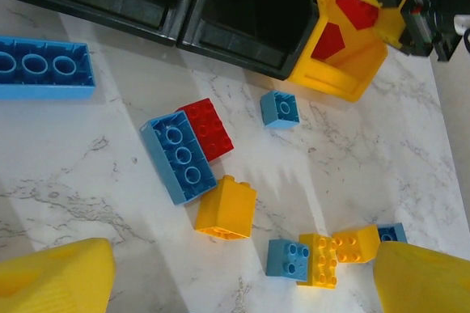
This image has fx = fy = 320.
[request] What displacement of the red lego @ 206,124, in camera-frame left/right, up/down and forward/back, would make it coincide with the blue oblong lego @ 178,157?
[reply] 0.020 meters to the left, 0.026 meters down, 0.013 meters back
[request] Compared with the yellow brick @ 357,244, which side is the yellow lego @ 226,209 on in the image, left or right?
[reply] left
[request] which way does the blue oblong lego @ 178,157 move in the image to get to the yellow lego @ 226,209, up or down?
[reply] down
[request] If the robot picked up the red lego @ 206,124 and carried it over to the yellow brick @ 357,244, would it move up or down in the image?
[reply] down
